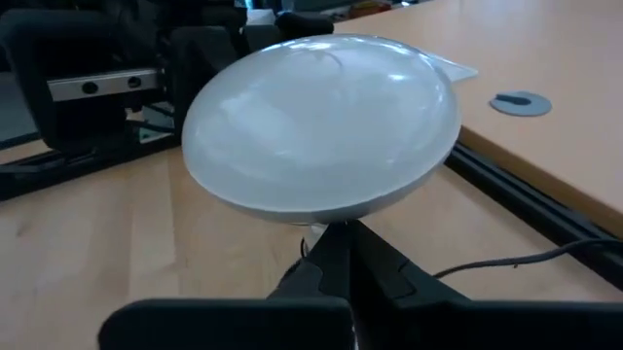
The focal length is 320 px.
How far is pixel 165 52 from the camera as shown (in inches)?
6.42

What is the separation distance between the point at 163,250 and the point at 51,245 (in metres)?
0.136

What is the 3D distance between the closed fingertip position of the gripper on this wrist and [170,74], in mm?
128

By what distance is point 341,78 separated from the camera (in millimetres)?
106

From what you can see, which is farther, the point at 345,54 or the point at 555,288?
the point at 555,288

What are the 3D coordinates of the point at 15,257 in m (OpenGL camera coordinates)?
(-0.315, -0.085, -0.330)

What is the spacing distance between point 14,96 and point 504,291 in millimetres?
313

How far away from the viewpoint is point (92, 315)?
0.263 metres

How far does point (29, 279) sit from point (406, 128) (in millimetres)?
385

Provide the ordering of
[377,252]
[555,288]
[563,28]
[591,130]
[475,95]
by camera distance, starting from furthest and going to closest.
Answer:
[563,28], [475,95], [591,130], [555,288], [377,252]

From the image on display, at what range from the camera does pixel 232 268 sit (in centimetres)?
28.3

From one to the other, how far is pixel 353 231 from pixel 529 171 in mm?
332

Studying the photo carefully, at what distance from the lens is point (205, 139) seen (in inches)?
4.03

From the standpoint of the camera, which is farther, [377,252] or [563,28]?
[563,28]

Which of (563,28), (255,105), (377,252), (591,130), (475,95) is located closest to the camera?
(377,252)

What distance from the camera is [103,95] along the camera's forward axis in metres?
0.160

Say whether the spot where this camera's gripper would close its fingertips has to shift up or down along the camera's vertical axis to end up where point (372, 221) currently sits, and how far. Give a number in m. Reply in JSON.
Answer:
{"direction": "down", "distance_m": 0.025}

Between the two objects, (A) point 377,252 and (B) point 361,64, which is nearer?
(A) point 377,252

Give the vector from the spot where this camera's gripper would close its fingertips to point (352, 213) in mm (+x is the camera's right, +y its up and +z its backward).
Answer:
(0, 8, 20)

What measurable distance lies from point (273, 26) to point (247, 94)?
127 millimetres

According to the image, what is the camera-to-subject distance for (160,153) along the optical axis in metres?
0.460

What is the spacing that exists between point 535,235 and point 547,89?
11.94 inches

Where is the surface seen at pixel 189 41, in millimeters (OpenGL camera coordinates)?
(-64, 69, -161)

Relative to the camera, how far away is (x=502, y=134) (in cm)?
39.0

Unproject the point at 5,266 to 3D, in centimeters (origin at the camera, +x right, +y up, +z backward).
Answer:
(-31.6, -9.3, -32.0)

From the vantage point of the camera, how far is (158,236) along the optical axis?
32.6 centimetres

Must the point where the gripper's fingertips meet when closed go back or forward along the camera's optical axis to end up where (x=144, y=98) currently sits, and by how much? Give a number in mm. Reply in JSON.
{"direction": "forward", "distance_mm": 65}
